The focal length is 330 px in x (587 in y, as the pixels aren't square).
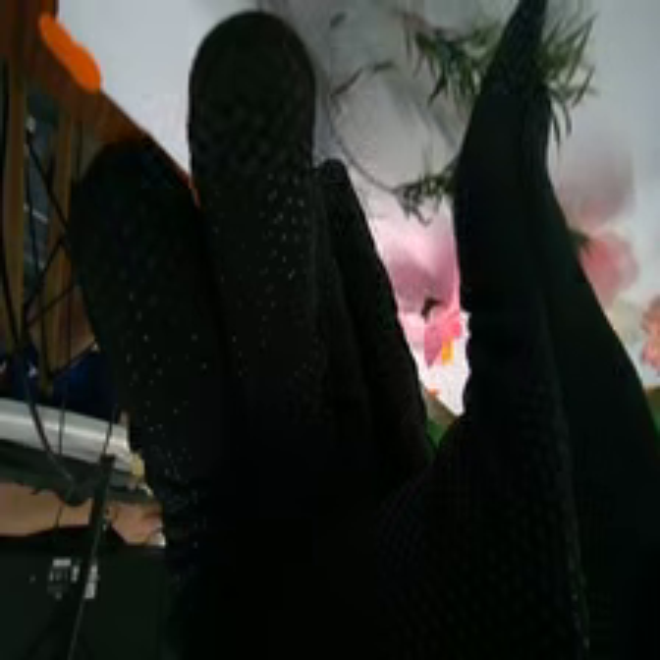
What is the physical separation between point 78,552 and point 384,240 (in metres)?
0.663

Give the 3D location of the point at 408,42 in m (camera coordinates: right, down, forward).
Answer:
(0.027, -0.059, 0.121)

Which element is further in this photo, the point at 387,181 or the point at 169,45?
the point at 387,181

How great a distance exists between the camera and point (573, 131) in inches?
5.54

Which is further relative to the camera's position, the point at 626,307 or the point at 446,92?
the point at 626,307

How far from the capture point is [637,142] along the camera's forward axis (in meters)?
0.142

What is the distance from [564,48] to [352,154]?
0.083m

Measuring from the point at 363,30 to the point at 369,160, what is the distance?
0.040 meters

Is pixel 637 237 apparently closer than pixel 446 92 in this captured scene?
No

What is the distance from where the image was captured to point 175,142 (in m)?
0.156

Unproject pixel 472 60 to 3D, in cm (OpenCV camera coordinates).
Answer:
(5.2, -5.6, 12.2)

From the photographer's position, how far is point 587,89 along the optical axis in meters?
0.129

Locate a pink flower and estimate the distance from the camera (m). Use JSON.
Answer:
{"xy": [428, 302], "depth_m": 0.218}

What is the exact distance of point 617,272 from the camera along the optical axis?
188 mm

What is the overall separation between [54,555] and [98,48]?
2.059 feet

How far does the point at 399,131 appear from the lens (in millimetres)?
145

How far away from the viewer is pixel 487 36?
0.384 ft

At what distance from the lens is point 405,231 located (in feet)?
0.607
